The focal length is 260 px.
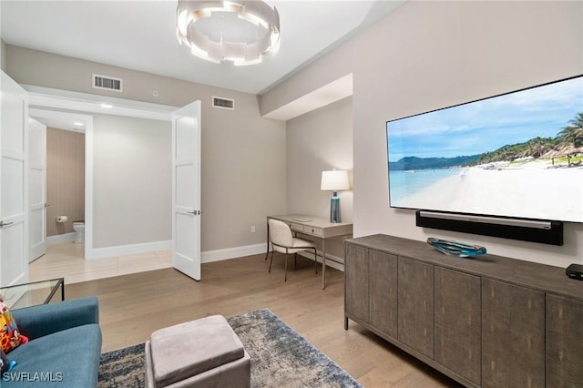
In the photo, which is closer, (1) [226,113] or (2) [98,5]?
(2) [98,5]

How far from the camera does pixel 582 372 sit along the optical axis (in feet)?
3.73

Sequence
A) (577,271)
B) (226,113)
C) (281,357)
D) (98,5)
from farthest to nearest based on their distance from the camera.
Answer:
1. (226,113)
2. (98,5)
3. (281,357)
4. (577,271)

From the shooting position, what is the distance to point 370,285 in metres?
2.10

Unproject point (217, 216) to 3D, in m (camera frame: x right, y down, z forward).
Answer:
(-1.23, 0.37, 4.35)

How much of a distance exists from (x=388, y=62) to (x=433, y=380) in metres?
2.57

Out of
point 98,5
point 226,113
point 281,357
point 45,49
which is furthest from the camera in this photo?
point 226,113

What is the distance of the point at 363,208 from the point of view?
273cm

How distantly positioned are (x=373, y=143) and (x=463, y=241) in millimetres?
1192

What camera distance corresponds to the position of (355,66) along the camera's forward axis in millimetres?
2805

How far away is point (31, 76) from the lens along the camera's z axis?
9.95 feet

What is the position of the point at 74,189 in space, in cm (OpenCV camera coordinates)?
(-474, -9, 573)

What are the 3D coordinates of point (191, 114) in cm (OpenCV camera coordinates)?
(-136, -109, 358)

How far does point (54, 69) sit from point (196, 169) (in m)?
1.99

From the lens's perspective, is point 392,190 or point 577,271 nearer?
point 577,271

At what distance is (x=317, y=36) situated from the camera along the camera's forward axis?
2812 millimetres

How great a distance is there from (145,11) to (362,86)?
7.09ft

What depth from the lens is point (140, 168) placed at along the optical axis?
4.96 meters

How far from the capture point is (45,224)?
480 centimetres

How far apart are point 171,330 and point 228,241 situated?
2.99 meters

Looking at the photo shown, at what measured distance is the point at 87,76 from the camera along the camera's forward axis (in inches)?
130

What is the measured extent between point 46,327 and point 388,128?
113 inches

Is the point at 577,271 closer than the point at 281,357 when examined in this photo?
Yes
